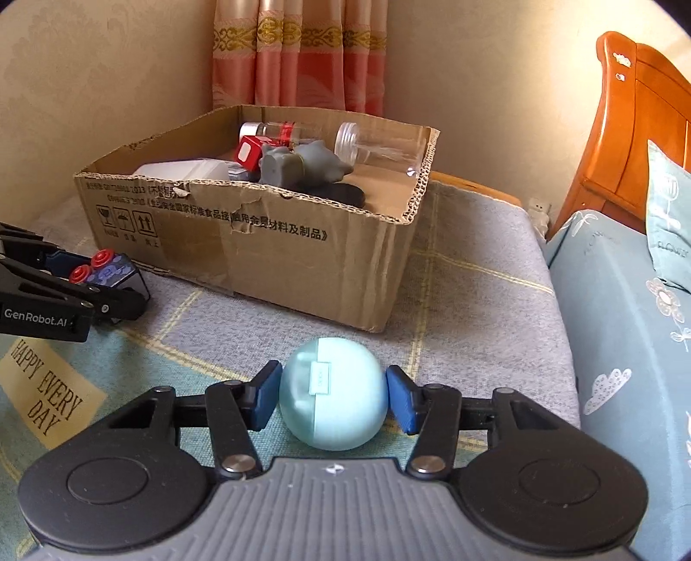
Input: Farther one, point <266, 147> or point <411, 326>?
Output: Point <266, 147> is further away.
Input: What's the z-distance of point <496, 197> from the camera?
Output: It's about 36.3 cm away.
Input: please estimate depth for point <534, 494>
Output: It's 4.2 cm away.
Input: Which of these is closer to the viewer: point <428, 364> or point <184, 139>?
Output: Point <428, 364> is in front.
Input: I'm wondering how far point <428, 364> is from point <190, 414>.
Output: Somewhere around 13.3 cm.
Input: distance point <496, 197> and point <534, 494>
Output: Around 39.9 cm.
